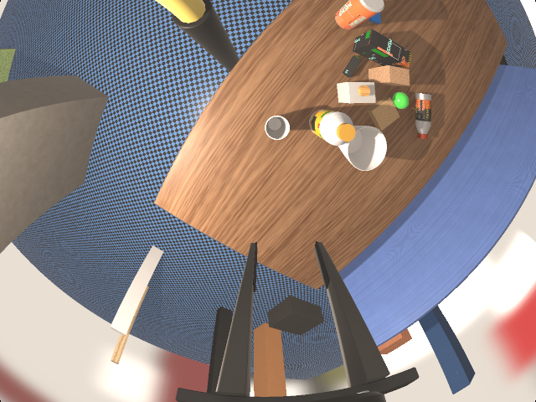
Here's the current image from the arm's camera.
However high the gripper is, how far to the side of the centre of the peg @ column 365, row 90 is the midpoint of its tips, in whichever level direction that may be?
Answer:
about 22.7 cm
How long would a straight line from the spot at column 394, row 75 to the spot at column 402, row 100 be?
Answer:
about 9.1 cm
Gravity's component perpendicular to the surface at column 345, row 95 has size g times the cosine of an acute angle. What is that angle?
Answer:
about 89 deg
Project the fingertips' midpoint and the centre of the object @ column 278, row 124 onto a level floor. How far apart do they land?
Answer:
about 4.4 cm
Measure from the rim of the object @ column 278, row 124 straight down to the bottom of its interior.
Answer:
about 6.7 cm
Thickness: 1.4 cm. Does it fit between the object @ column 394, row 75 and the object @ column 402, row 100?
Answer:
yes
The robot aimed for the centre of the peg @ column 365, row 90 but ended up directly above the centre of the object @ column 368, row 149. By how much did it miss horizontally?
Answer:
about 11.6 cm
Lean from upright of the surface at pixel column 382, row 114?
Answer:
about 90 deg
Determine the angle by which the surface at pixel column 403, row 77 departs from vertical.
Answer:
about 90 deg
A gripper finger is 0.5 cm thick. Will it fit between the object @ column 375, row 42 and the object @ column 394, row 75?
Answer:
yes
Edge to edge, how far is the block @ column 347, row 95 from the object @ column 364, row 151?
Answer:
about 4.7 cm
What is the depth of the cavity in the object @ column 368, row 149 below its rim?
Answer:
about 9.1 cm
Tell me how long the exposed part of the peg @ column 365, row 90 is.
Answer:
about 1.4 cm
